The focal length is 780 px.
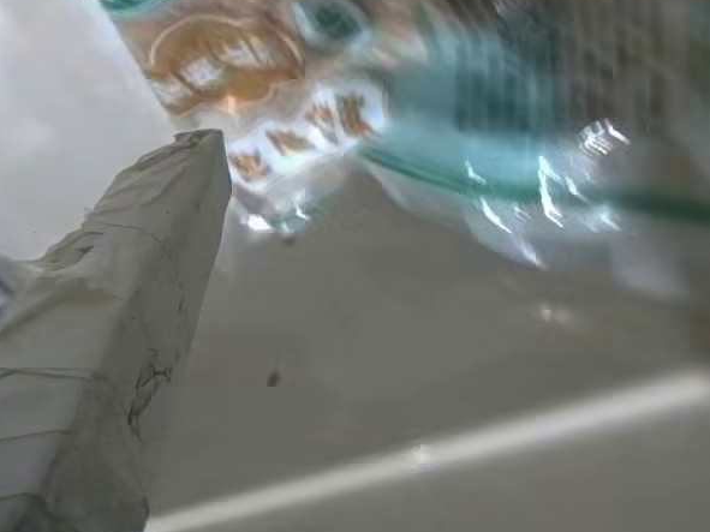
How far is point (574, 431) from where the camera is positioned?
214mm

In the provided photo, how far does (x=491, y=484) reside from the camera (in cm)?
22.6

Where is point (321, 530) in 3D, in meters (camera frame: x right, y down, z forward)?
(-0.010, 0.086, 0.265)

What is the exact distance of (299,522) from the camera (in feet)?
0.895

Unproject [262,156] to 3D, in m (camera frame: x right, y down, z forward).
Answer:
(-0.025, -0.031, 0.220)

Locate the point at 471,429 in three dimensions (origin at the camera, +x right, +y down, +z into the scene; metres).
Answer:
(0.035, 0.049, 0.233)

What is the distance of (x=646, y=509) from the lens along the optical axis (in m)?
0.193

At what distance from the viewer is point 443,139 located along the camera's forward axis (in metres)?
0.210

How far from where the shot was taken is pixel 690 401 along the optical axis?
0.197 meters

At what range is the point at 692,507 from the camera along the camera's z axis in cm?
18.6

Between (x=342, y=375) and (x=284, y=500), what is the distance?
0.046 m

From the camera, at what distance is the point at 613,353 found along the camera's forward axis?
0.215 meters

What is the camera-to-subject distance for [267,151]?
219 mm
